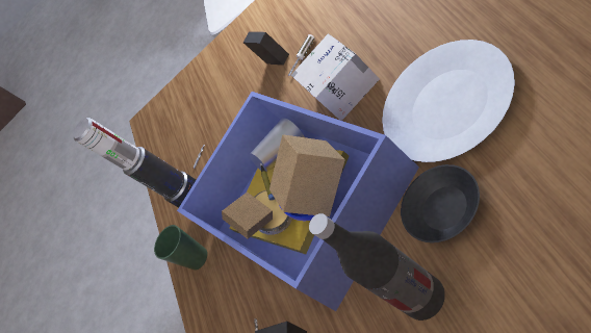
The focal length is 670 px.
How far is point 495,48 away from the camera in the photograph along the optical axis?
48.30 inches

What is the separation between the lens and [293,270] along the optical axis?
4.261ft

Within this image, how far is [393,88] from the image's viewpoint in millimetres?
1336

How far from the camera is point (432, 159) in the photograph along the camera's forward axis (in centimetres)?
119.8

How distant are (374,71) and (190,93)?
1.963 ft

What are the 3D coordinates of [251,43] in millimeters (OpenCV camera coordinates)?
(-105, -291, 1586)

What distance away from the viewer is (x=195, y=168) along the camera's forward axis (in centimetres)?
164.4

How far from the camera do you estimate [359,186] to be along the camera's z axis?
45.19 inches

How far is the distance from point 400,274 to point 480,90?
422 millimetres

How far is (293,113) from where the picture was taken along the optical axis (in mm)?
1367

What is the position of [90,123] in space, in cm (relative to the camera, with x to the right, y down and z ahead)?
(-39.8, -8.4, 129.8)

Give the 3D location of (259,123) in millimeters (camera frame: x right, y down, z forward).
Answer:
(-79, -95, 1473)

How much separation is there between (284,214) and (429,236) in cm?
29.8

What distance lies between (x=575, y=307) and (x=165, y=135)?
115.3 cm

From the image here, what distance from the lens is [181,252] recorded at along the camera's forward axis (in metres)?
1.41

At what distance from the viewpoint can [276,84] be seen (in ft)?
5.27
